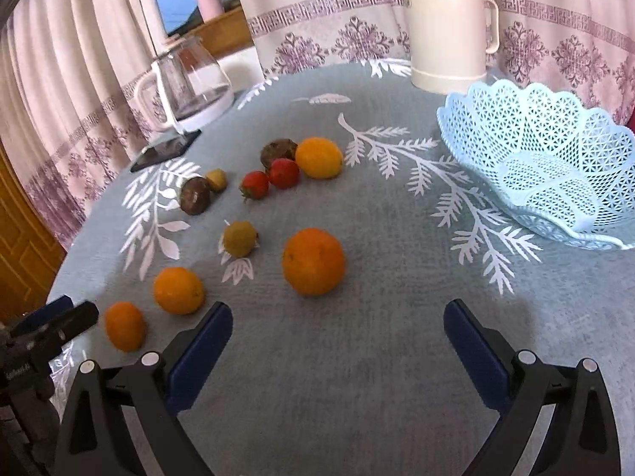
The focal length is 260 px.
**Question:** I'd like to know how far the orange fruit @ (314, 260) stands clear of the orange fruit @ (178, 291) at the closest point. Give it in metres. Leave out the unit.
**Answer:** 0.067

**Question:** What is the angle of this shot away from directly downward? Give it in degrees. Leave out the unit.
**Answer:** 43

